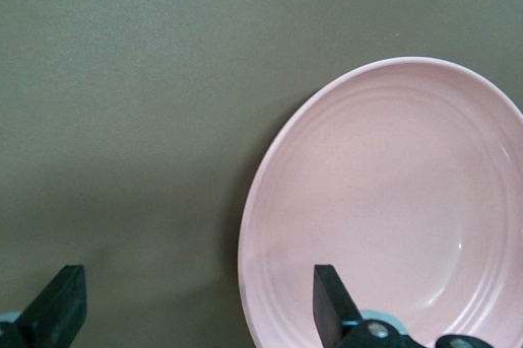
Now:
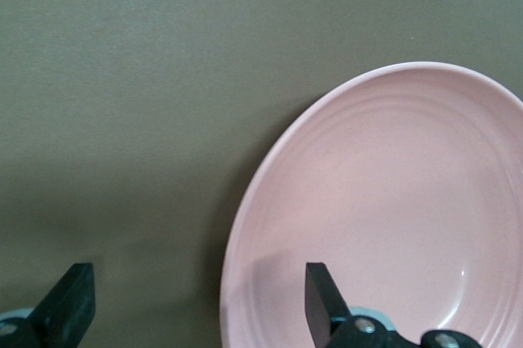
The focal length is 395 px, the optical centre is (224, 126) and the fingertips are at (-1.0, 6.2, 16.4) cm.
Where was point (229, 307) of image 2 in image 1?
[246, 277]
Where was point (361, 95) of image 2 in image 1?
[352, 89]
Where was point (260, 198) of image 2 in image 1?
[267, 183]
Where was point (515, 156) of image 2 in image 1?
[495, 134]
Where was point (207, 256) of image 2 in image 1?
[225, 235]
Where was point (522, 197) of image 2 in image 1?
[504, 171]
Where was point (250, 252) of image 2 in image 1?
[262, 230]
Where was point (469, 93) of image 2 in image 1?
[451, 82]
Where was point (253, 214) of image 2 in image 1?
[262, 197]
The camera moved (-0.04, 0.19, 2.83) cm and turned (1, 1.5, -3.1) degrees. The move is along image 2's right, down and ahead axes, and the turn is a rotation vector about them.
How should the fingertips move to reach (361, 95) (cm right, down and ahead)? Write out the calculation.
In image 1: (352, 89)
Lens distortion: small
Without the rotation = (352, 89) rotated by (-1, -1.5, 3.1) degrees = (342, 103)
Parallax in x = 342 - 361 = -19 px
Pixels from centre = 342 - 224 = 118 px
Depth = (focal length * move right - pixels from centre * move ahead) / parallax = (395 * (-0.04) - 118 * 2.83) / (-19) = (-15.8 - 333.94) / (-19) = -349.74 / (-19) = 18.4 cm
Right of the camera = (x - centre x) * depth / focal length = (361 - 224) * 18.4 / 395 = 6.4 cm
Down from the camera = (y - centre y) * depth / focal length = (95 - 126) * 18.4 / 395 = -1.4 cm
From the fingertips = (right, down, depth) - fingertips = (6.4, -1.4, 18.4) - (-1.0, 6.2, 16.4) = (7.4, -7.6, 2.0) cm
Between the fingers? no
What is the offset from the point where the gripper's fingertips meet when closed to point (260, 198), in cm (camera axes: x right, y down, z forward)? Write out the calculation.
In image 1: (267, 183)
Lens distortion: small
Without the rotation = (267, 183) rotated by (-1, -1.5, 3.1) degrees = (253, 192)
Parallax in x = 253 - 260 = -7 px, too small to triangulate
Estimated depth ≈ 16.8 cm
Right of the camera = (x - centre x) * depth / focal length = (260 - 224) * 16.8 / 395 = 1.5 cm
Down from the camera = (y - centre y) * depth / focal length = (198 - 126) * 16.8 / 395 = 3.1 cm
From the fingertips = (right, down, depth) - fingertips = (1.5, 3.1, 16.8) - (-1.0, 6.2, 16.4) = (2.5, -3.1, 0.4) cm
Between the fingers? no
